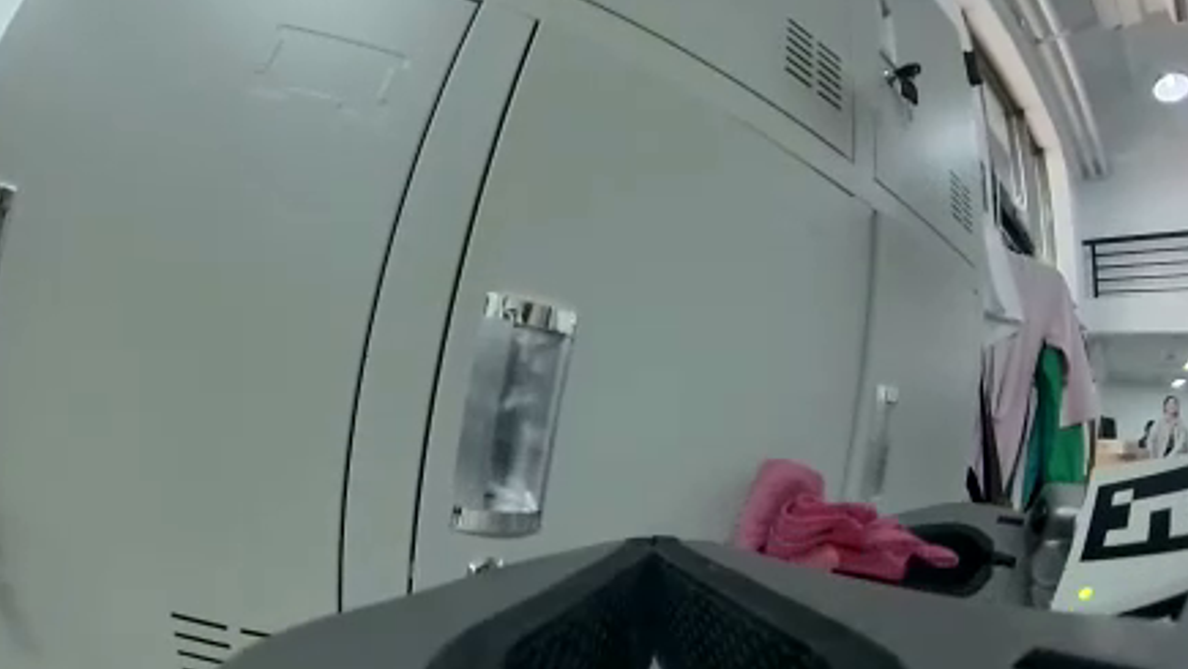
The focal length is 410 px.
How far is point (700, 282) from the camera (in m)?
0.228
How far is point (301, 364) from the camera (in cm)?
13.8
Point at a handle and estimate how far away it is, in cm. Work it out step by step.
Pixel: (514, 413)
Endpoints: (462, 407), (556, 424)
Apparent size = sqrt((556 - 462)**2 + (424 - 407)**2) = 96 px
Actual size ~ 4.3 cm
Depth = focal length * actual size / apparent size = 410 * 4.3 / 96 = 18.4 cm
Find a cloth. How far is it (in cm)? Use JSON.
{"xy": [828, 525], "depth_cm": 17.8}
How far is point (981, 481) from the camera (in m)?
0.832
